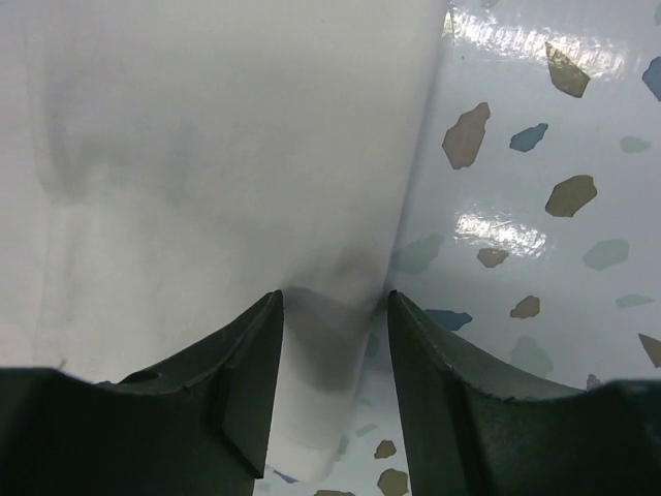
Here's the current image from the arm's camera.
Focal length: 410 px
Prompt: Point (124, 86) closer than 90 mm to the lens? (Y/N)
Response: N

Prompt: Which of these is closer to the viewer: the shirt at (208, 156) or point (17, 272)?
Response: shirt at (208, 156)

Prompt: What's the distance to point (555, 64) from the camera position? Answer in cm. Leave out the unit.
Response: 11.7

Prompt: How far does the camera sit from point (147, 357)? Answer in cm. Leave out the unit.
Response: 17.5

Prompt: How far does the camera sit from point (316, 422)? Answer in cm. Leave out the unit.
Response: 17.8

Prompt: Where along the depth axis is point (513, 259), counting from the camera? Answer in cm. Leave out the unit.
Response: 14.0

